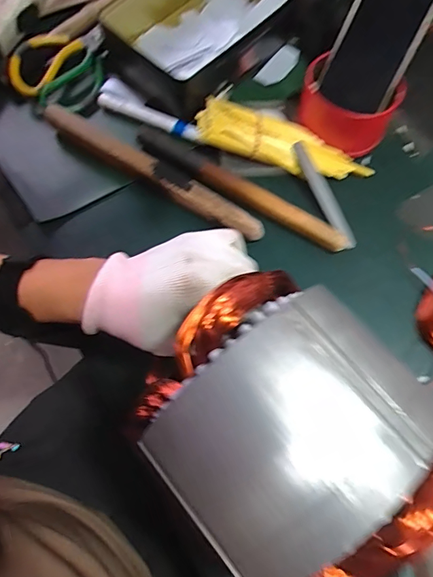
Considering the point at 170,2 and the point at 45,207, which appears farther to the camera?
the point at 170,2

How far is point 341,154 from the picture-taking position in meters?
0.488

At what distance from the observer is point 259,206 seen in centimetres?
44.7

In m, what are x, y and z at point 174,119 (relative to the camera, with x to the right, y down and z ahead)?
(-0.048, -0.196, 0.494)

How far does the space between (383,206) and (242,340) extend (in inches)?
13.40

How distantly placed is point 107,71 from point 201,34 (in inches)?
5.01

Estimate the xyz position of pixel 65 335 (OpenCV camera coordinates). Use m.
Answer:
(-0.134, 0.042, 0.380)

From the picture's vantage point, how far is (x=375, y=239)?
1.540 feet

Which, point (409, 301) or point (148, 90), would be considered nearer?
point (409, 301)

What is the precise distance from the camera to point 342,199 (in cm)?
48.4

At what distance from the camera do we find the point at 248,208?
44.5 centimetres

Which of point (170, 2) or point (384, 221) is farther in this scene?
point (170, 2)

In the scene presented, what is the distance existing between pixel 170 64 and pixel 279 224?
0.233 m

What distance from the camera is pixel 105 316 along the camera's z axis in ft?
1.023

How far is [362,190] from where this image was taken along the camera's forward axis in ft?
1.595

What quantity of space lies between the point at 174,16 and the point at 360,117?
0.931ft

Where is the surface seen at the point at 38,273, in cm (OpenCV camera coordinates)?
(-13.5, -1.2, 32.5)

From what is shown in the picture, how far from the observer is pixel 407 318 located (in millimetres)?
434

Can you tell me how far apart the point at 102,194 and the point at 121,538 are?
368 mm

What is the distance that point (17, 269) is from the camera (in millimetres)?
323

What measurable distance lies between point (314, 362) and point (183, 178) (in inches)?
11.76
